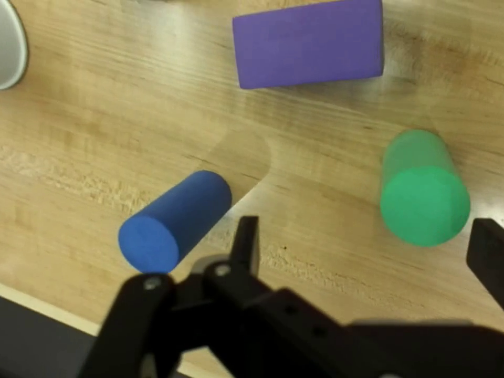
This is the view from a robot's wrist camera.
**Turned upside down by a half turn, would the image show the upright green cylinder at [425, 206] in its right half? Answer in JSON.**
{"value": "no"}

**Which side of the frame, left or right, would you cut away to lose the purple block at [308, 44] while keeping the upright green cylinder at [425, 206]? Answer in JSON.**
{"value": "left"}

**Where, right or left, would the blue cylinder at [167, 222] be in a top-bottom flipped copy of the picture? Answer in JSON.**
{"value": "left"}

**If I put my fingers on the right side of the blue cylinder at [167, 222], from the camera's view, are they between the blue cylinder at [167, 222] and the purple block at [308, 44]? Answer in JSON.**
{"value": "yes"}

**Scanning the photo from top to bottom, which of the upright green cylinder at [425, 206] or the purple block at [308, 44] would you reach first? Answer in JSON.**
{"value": "the purple block"}

